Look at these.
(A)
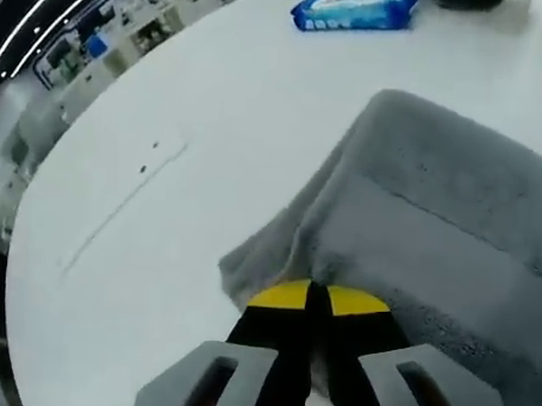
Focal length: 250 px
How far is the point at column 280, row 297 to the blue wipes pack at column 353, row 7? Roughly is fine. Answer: approx 13 inches
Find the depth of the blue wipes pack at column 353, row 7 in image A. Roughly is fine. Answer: 9 inches.
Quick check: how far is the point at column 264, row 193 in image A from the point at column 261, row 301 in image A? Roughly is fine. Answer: 4 inches
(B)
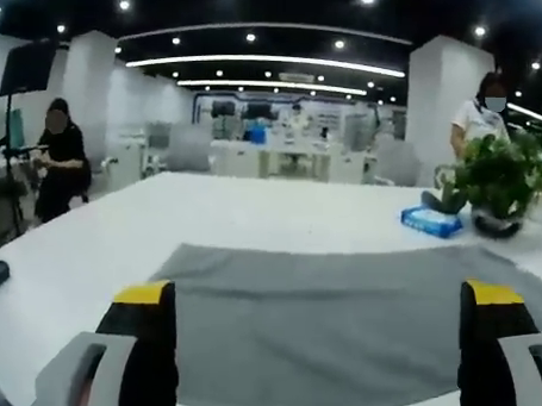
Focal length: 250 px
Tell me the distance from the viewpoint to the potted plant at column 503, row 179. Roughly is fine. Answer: That's 17 inches.
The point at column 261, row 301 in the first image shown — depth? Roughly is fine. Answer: Its depth is about 4 inches.
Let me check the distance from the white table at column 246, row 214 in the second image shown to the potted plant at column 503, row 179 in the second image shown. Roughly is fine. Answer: 28 inches or so.
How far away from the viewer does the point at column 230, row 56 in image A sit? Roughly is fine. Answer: About 13 inches.
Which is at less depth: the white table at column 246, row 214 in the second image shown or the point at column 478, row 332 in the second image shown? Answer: Looks like the point at column 478, row 332 in the second image shown.
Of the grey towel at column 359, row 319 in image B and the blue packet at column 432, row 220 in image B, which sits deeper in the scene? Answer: The blue packet is the more distant one.
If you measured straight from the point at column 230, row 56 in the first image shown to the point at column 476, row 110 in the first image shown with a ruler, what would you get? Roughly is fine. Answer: Roughly 13 inches in a straight line.
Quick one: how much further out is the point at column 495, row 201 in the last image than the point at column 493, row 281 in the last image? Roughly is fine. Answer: It's 5 inches farther away.
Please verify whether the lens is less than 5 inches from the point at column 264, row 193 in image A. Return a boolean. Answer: False
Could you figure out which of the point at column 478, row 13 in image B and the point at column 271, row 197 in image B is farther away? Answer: The point at column 478, row 13 in image B is further away.
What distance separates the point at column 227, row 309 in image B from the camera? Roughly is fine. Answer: The camera is 13 inches from the point at column 227, row 309 in image B.
